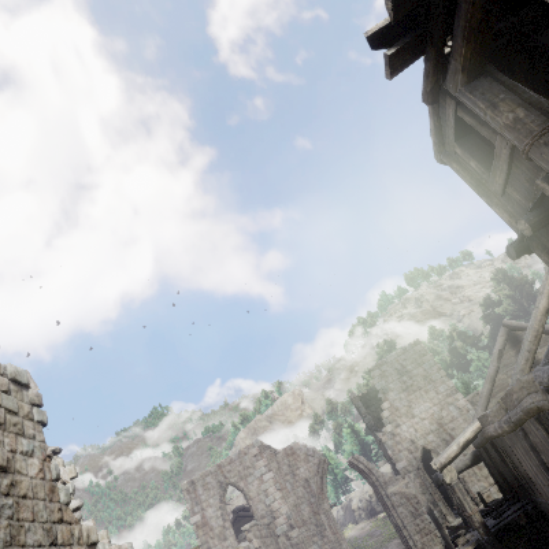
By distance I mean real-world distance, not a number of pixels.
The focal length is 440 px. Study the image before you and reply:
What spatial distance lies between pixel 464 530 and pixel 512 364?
7913mm

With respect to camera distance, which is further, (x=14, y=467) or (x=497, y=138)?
(x=14, y=467)

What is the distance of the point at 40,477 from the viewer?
9.35m

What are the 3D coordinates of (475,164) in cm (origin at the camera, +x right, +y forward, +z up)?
(381, 832, 213)

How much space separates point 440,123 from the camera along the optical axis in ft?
28.5

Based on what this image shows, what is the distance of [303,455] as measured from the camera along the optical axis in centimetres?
3017

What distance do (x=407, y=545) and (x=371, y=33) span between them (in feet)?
93.7

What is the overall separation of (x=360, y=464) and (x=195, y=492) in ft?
36.1

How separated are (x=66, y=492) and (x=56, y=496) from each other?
30 cm

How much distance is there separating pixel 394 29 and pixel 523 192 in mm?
3524

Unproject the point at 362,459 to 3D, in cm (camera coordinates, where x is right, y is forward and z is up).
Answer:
(549, 2934, -1149)

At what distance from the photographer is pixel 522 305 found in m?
60.9

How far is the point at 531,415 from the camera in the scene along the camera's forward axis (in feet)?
38.4

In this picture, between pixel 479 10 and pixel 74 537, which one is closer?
pixel 479 10

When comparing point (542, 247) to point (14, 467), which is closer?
point (542, 247)

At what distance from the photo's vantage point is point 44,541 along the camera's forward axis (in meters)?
8.63

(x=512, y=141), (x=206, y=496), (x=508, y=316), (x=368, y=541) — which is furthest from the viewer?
(x=508, y=316)

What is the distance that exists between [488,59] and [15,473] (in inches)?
455

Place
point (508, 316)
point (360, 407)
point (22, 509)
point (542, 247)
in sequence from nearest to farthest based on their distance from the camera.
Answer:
1. point (542, 247)
2. point (22, 509)
3. point (360, 407)
4. point (508, 316)

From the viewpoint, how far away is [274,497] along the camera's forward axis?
29.0 m

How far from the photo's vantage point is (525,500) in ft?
58.4

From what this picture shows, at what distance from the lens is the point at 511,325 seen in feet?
75.5

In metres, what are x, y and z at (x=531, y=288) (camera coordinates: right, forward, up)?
(33.59, 59.24, -1.35)
